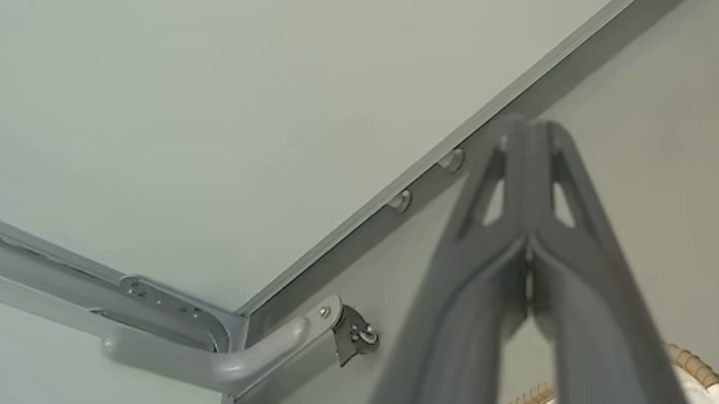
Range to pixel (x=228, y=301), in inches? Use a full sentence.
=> Pixel (x=228, y=301) appears at a camera distance of 43 inches.
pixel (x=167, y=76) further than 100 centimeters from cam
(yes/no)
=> no
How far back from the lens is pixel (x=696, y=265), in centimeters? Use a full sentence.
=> The camera is separated from pixel (x=696, y=265) by 58 centimeters.
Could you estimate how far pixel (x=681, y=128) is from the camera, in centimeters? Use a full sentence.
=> Pixel (x=681, y=128) sits 66 centimeters from the camera.
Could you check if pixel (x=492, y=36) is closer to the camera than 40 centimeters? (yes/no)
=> no
